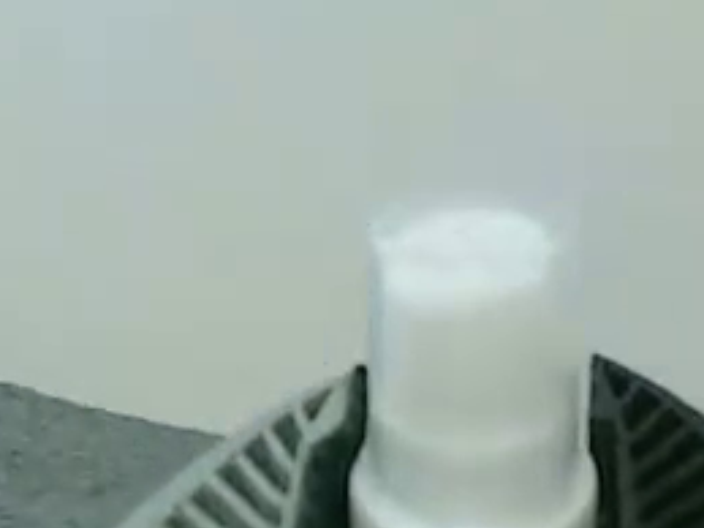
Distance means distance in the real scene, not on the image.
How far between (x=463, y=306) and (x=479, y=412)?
0.01m

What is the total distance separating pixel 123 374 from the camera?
1.863ft

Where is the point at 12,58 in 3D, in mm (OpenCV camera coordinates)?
(-131, -80, 500)

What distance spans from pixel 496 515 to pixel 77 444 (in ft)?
1.42

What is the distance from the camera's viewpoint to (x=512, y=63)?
18.94 inches

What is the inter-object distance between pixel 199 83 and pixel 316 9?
0.06m

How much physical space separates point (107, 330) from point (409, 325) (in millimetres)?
459

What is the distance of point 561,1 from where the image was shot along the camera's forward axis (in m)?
0.47

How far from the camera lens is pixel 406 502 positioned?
118 mm

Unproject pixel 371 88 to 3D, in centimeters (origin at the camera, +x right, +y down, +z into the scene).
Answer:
(0.7, -7.0, 49.2)

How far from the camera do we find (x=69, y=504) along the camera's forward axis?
0.50 meters

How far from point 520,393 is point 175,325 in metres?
0.45

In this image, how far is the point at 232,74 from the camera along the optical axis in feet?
1.62

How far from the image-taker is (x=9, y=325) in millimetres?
560

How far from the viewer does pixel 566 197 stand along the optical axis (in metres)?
0.51

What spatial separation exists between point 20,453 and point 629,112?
0.28 metres

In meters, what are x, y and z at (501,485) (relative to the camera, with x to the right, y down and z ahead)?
(0.014, 0.021, 0.116)

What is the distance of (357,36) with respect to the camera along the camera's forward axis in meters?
0.48
